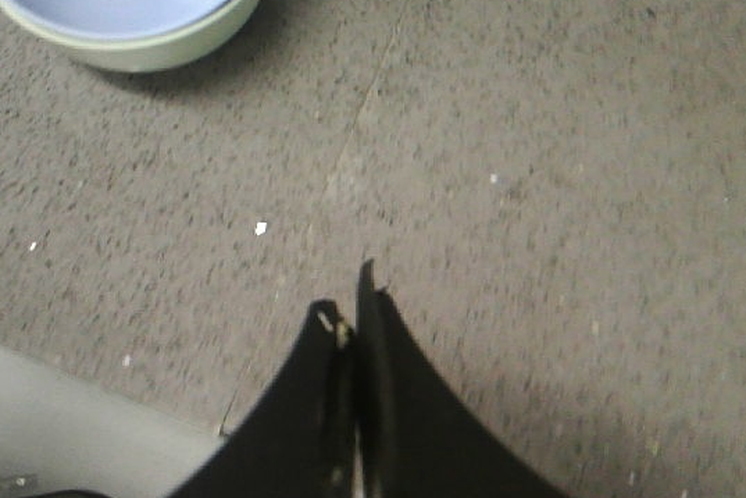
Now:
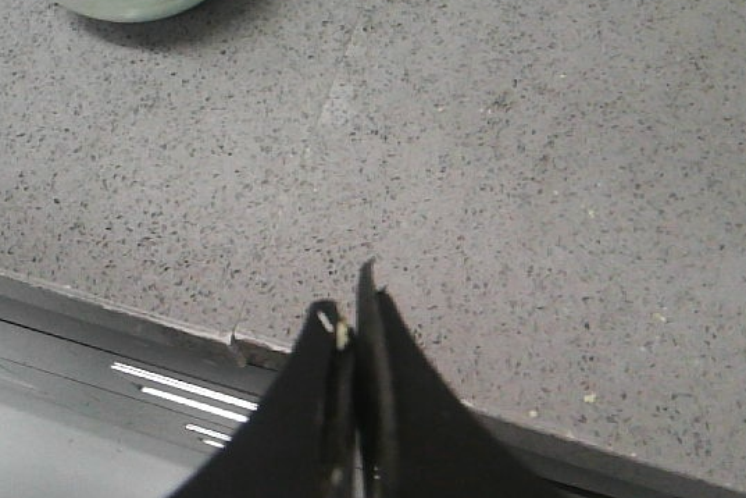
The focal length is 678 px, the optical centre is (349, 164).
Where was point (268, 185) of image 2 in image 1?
[267, 265]
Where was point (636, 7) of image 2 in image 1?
[668, 93]
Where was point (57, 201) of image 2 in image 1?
[49, 263]
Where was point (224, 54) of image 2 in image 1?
[230, 109]
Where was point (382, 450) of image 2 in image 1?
on the gripper
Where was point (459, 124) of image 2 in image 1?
[468, 213]
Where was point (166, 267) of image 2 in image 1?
[157, 347]
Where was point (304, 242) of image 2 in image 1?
hidden
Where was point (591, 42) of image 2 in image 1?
[615, 130]
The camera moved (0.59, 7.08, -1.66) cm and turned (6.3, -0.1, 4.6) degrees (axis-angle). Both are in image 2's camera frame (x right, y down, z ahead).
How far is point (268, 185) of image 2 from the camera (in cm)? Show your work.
Same point in image 1: (267, 265)
Lens distortion: small
With the camera's turn undone = (267, 265) rotated by (-6.3, 0.1, -4.6) degrees = (278, 349)
Parallax in y = 349 - 185 = 164 px
Pixels from centre = 349 - 164 = 185 px
Depth = (focal length * move down - pixels from centre * move ahead) / parallax = (678 * 7.08 - 185 * (-1.66)) / 164 = (4800.24 - (-307.1)) / 164 = 5107.34 / 164 = 31.1 cm
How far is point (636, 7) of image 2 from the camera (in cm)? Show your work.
Same point in image 1: (668, 93)
Lens distortion: small
With the camera's turn undone = (668, 93) rotated by (-6.3, 0.1, -4.6) degrees = (663, 143)
Parallax in y = 143 - 7 = 136 px
Pixels from centre = 143 - 164 = -21 px
Depth = (focal length * move down - pixels from centre * move ahead) / parallax = (678 * 7.08 - (-21) * (-1.66)) / 136 = (4800.24 - 34.86) / 136 = 4765.38 / 136 = 35.0 cm
